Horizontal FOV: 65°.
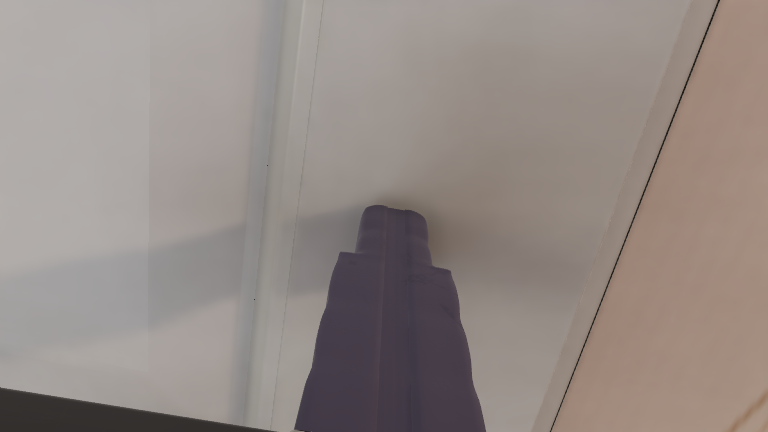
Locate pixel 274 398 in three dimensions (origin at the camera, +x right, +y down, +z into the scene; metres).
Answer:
(-0.045, 0.074, 0.245)

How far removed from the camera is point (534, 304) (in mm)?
215

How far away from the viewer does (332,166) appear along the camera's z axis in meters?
0.201

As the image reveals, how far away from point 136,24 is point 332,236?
9.3 centimetres

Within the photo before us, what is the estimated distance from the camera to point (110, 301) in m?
0.237

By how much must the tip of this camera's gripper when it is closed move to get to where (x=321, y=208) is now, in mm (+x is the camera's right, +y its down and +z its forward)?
(-24, -11, -1)

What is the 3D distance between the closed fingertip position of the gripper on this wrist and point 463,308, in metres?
0.038

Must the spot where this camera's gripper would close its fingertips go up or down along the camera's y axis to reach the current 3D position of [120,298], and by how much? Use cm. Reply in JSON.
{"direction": "down", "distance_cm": 2.4}

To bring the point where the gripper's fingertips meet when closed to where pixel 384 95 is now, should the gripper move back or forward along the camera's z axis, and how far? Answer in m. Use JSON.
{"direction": "back", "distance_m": 0.019}

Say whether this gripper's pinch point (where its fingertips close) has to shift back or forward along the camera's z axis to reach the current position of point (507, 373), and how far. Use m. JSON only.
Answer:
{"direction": "forward", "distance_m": 0.021}

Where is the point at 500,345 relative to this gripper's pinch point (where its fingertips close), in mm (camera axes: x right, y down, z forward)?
(41, 40, 16)

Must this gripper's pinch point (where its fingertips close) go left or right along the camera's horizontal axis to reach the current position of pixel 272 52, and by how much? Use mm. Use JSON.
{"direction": "left", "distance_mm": 39}

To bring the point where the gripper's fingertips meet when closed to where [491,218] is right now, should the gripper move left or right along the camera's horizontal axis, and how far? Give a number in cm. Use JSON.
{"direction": "right", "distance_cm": 3.4}

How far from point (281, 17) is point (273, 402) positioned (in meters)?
0.150

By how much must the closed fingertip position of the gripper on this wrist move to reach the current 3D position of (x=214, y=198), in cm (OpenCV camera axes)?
(-6.4, -1.5, 1.2)

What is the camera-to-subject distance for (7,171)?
21.8 centimetres

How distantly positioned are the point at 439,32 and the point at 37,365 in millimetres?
218

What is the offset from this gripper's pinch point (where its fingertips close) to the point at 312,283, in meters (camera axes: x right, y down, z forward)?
(-0.028, 0.016, 0.012)

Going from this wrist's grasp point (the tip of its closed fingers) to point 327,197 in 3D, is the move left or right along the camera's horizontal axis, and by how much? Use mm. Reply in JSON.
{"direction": "left", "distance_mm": 21}

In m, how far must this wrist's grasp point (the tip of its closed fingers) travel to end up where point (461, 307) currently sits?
0.038
